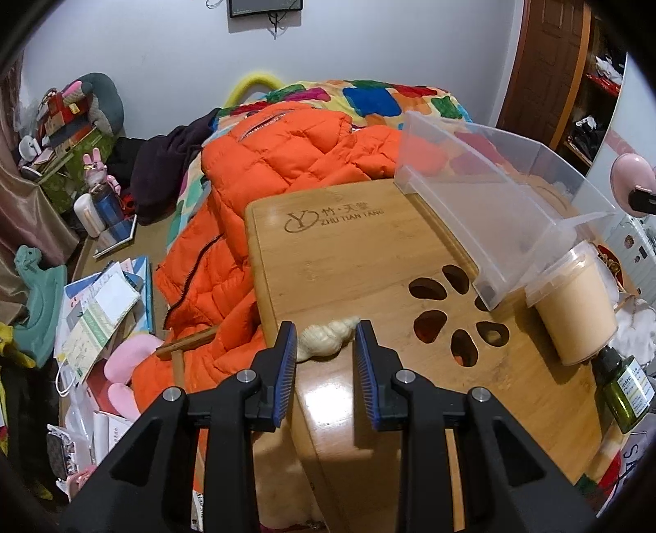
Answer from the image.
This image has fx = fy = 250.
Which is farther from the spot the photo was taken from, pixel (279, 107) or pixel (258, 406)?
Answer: pixel (279, 107)
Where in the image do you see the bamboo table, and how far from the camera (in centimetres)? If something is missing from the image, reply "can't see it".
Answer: (349, 254), 18cm
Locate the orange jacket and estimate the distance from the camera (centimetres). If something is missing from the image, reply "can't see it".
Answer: (286, 163), 29cm
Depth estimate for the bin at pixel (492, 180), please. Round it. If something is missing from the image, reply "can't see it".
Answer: 13cm
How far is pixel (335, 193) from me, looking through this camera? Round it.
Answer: 23cm
